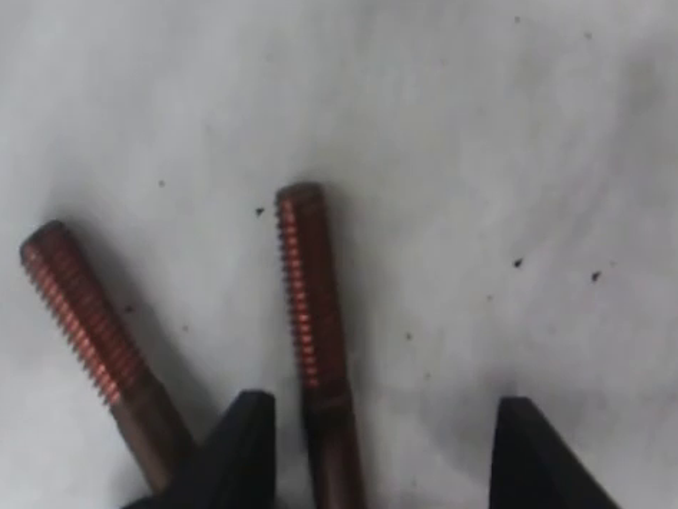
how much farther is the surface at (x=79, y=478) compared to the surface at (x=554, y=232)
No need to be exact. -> Roughly 2cm
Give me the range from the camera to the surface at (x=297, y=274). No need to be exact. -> Roughly 12cm
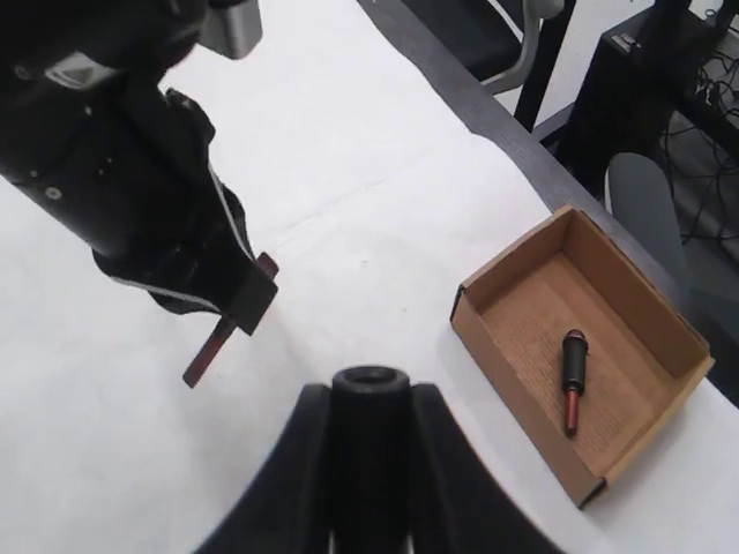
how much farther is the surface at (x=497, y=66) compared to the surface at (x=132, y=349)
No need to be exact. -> Roughly 77cm
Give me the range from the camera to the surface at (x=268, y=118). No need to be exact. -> Roughly 54cm
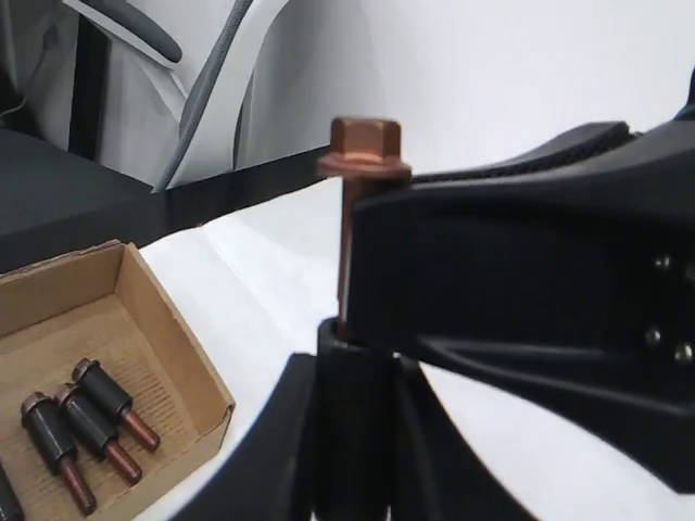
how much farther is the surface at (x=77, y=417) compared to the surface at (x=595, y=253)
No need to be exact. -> Roughly 23cm
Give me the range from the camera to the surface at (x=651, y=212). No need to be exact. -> Roughly 9cm
